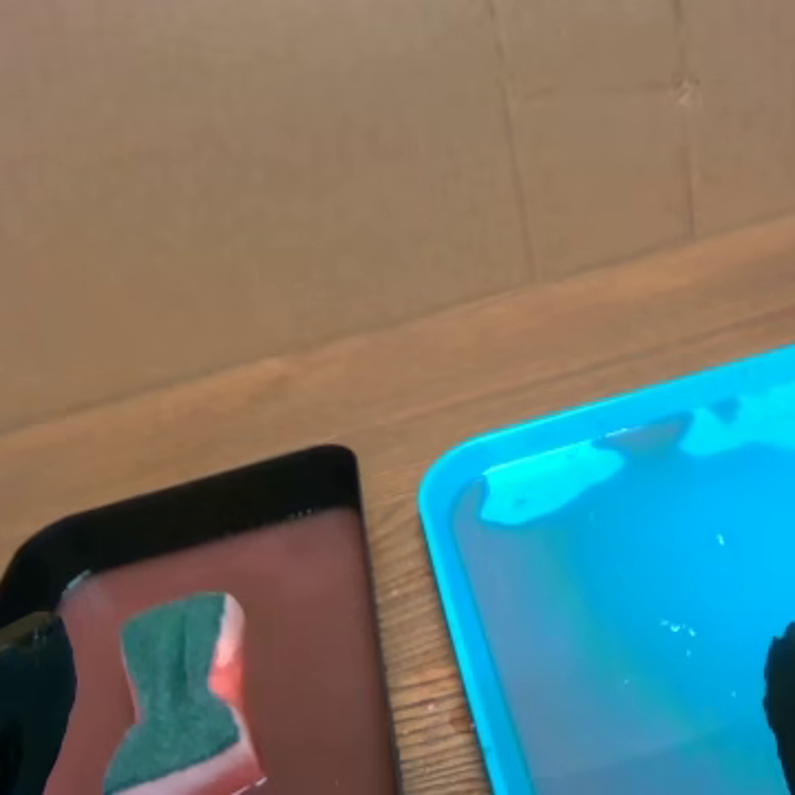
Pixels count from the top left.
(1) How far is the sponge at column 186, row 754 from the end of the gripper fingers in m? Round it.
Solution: 0.20 m
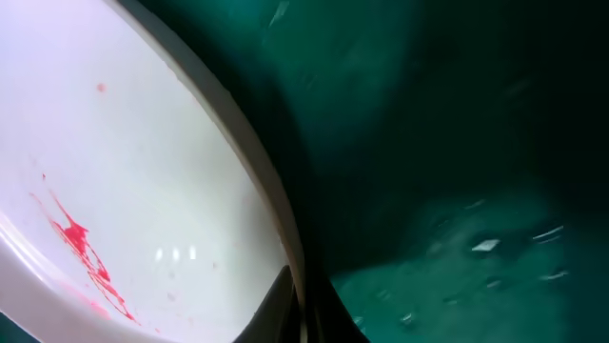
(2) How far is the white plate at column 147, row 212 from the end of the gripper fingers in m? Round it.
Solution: 0.06 m
